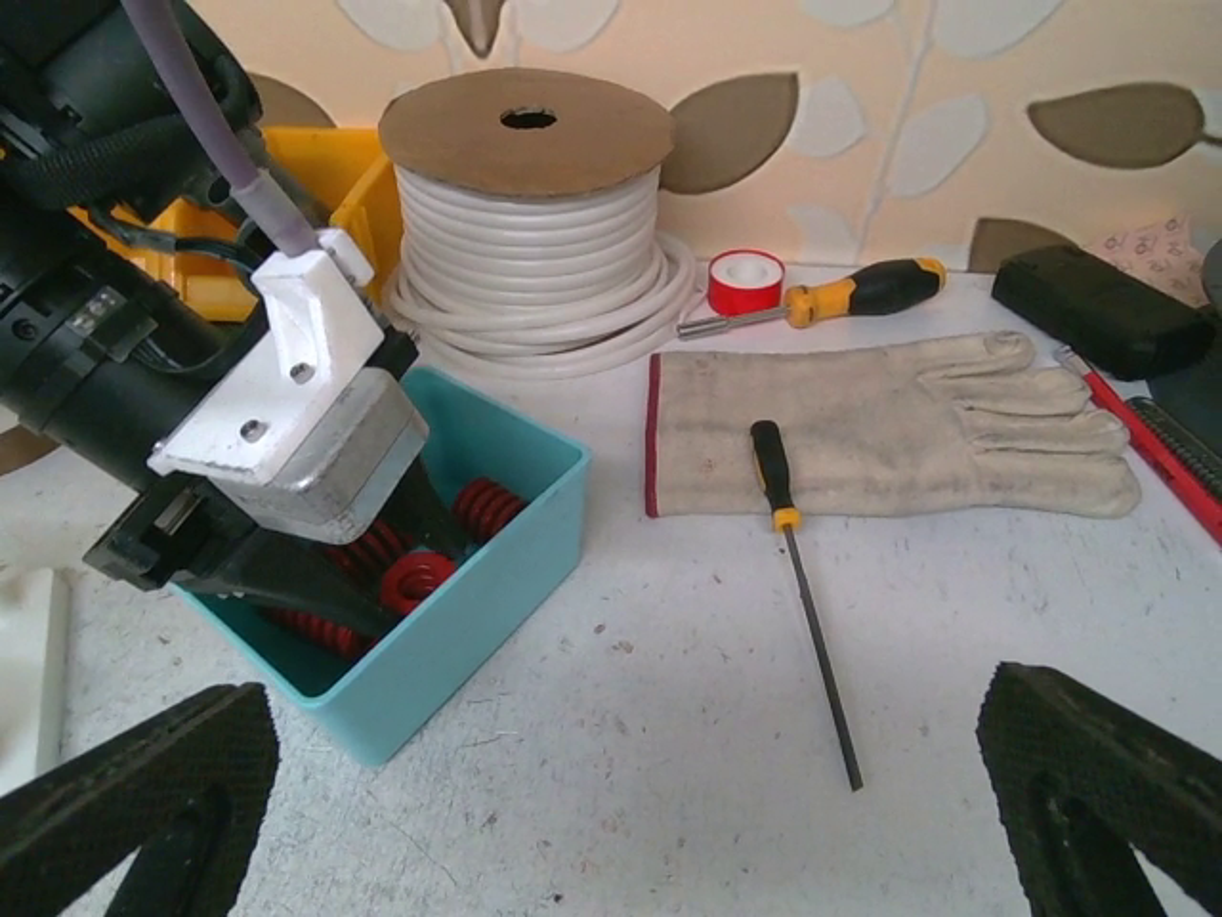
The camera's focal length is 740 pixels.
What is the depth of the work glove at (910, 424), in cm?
38.5
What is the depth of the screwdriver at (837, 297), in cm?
48.4
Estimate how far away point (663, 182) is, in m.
0.546
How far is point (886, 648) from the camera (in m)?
0.319
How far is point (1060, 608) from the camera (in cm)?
33.0
